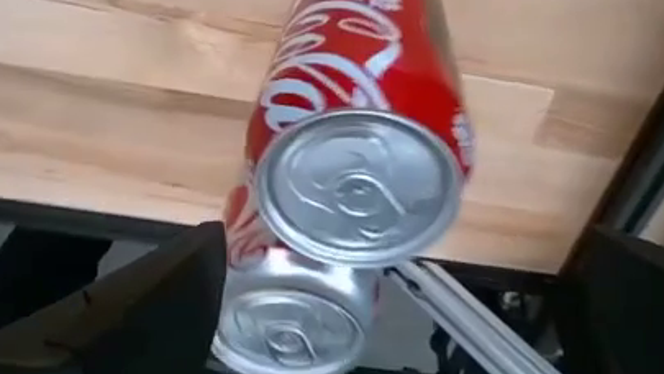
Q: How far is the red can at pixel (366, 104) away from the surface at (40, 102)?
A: 22.0cm.
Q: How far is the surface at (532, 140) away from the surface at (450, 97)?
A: 15.1cm.
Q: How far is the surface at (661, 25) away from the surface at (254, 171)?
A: 19.9cm.
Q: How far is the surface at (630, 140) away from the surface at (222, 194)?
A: 22.5cm.
